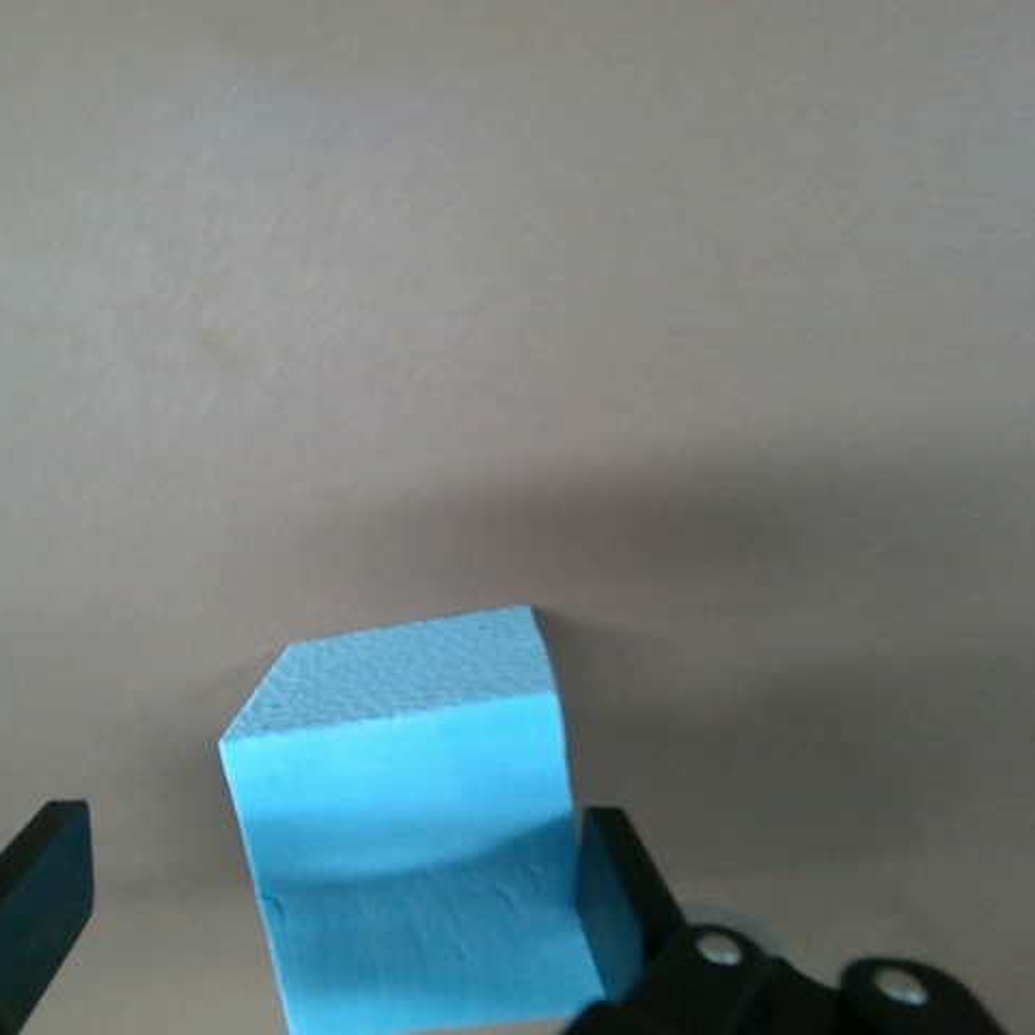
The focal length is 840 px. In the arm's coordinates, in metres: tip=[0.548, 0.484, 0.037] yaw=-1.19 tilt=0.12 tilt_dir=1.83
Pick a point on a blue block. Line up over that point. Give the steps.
Blue block: pixel (419, 842)
Going straight down, the gripper lands at: (343, 824)
Error right in the picture ≈ 0.017 m
Error up in the picture ≈ 0.008 m (as if seen from straight overhead; perspective puts the point's pixel below the landing spot)
Picture right, in the arm's axes = (cos(yaw), sin(yaw)) = (cos(-1.19), sin(-1.19)) = (0.372, -0.928)
Picture up, in the arm's axes = (-sin(yaw), cos(yaw)) = (0.928, 0.372)
Move = error right × picture right + error up × picture up = 0.017 × (0.372, -0.928) + 0.008 × (0.928, 0.372) = (0.014, -0.013) m
Target = tip + move = (0.548, 0.484) + (0.014, -0.013) = (0.562, 0.471) m
Distance to move = √(0.014² + (-0.013)²) = 0.019 m
Already lined up (within 0.02 m)? 0.019 < 0.02, so yes
